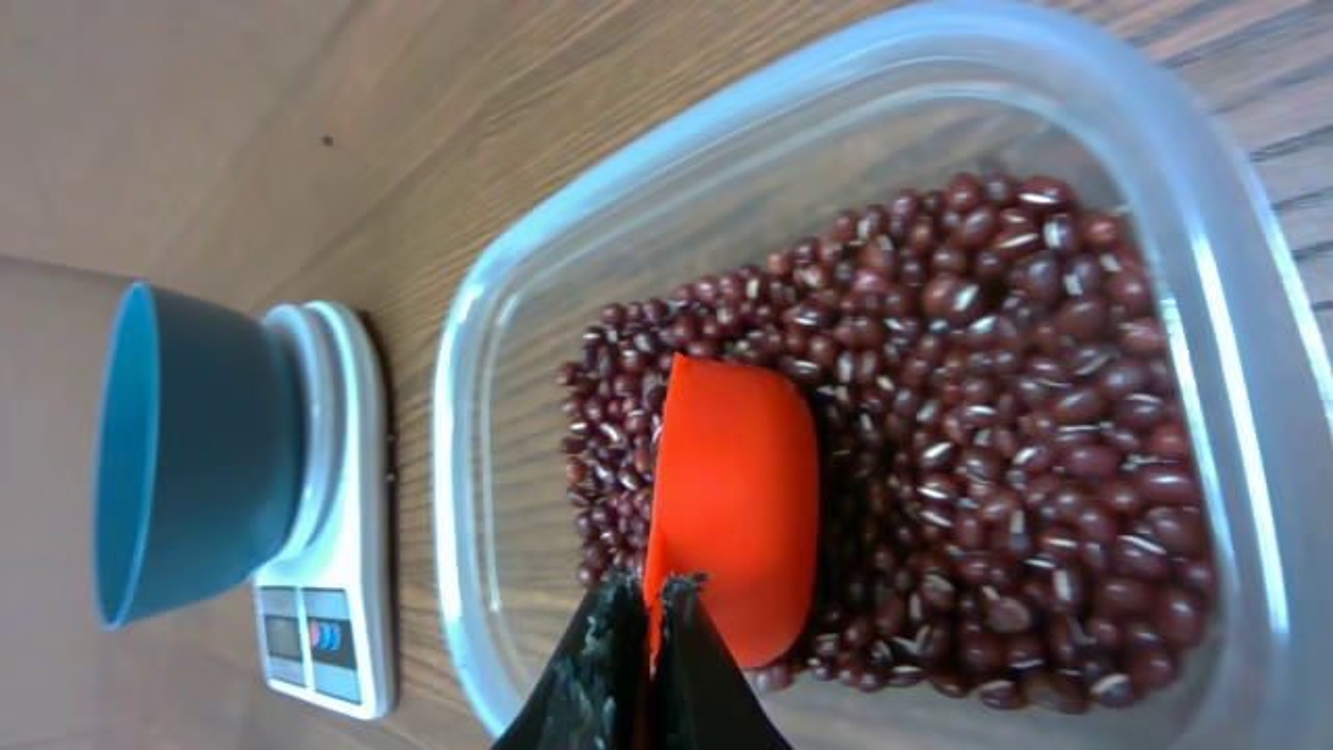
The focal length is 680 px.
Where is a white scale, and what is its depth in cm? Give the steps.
Position in the image: (321, 584)
Edges: (316, 302), (326, 706)
Size in the image = √((326 − 316)² + (706 − 302)²) = 404 px
Real size ≈ 21.4 cm
Depth = focal length × real size / size in the image = 680 × 21.4 / 404 = 36.0 cm
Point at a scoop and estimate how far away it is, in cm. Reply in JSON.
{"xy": [734, 534], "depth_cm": 11.5}
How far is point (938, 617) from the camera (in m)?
0.124
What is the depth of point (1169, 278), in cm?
9.6
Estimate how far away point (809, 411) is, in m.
0.143
